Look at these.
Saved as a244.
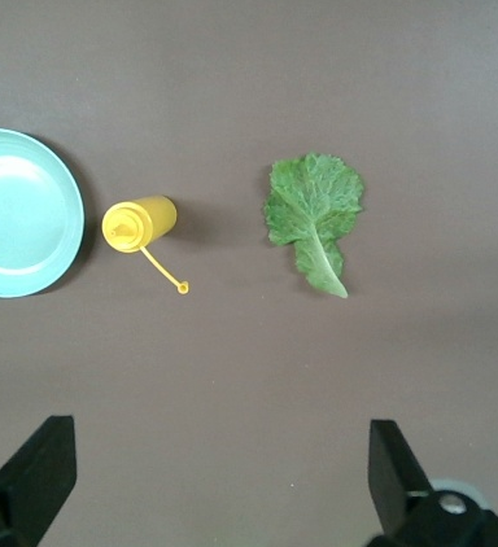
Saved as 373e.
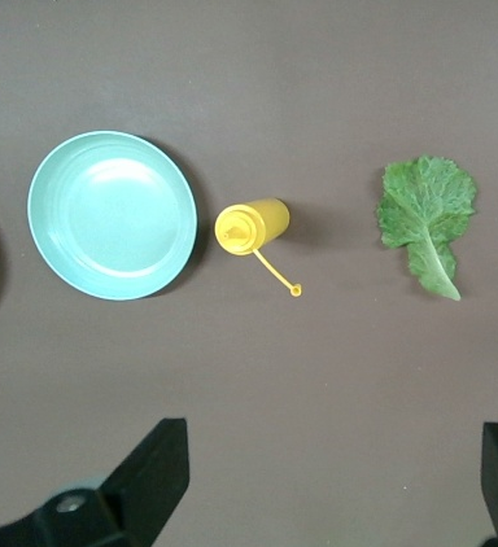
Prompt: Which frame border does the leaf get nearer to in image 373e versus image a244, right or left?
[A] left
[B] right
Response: B

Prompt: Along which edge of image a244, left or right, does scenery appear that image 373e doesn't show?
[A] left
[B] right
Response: B

